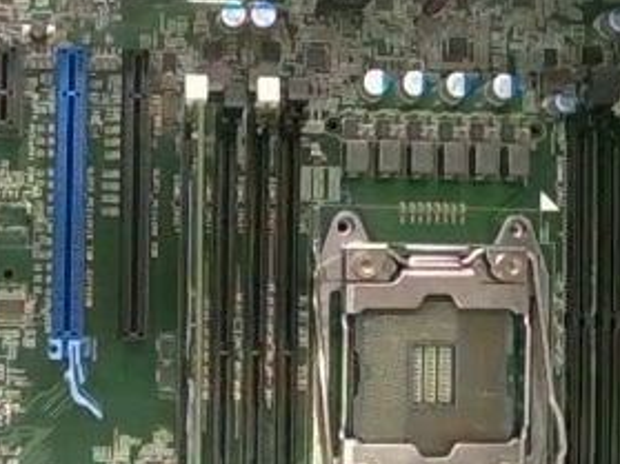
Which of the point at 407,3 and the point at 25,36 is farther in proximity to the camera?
the point at 407,3

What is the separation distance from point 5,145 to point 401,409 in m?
0.152

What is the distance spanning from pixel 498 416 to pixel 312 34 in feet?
0.451

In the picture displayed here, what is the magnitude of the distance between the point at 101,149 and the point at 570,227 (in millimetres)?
154

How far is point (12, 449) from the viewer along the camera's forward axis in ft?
0.864

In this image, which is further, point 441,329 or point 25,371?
point 441,329

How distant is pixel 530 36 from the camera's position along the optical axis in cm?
30.4

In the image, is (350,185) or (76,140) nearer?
(76,140)

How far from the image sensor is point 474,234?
29.5 centimetres

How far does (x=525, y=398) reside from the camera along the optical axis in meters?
0.290

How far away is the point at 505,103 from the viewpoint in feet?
0.974

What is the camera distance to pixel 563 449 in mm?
289

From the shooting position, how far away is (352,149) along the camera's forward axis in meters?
0.287

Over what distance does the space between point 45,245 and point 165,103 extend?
6.0 centimetres

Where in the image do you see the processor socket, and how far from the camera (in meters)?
(434, 374), 0.287 meters

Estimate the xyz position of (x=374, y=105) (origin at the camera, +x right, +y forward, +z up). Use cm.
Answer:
(2.0, 29.3, 4.1)

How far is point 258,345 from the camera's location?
279 millimetres

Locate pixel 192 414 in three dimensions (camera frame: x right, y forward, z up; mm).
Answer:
(-37, 272, -58)
